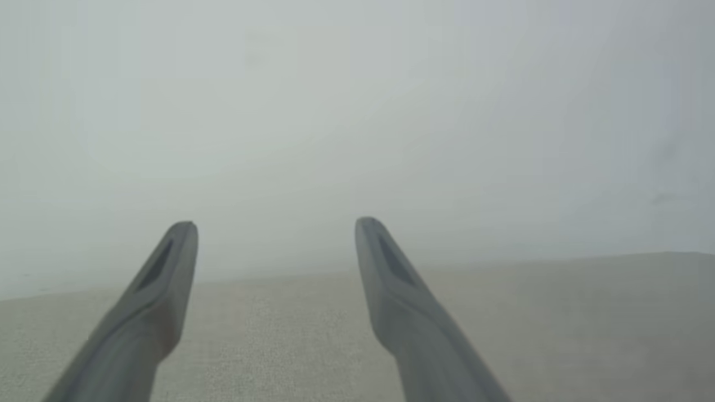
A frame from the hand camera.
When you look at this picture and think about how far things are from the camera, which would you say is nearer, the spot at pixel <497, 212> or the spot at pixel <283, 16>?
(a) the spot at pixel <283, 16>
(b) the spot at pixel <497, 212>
(a) the spot at pixel <283, 16>
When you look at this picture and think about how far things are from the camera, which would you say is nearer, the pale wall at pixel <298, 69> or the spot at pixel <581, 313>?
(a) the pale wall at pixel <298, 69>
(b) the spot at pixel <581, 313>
(b) the spot at pixel <581, 313>
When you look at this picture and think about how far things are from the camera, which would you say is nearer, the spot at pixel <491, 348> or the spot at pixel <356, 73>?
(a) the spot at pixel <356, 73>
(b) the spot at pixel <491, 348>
(b) the spot at pixel <491, 348>
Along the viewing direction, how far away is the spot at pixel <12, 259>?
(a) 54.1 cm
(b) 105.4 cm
(a) 54.1 cm
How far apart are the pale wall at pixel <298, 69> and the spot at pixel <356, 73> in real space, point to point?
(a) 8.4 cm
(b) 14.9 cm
(a) 8.4 cm
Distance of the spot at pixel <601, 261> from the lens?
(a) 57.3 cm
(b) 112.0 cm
(a) 57.3 cm
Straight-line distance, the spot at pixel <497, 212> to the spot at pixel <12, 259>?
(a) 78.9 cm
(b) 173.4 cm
(a) 78.9 cm
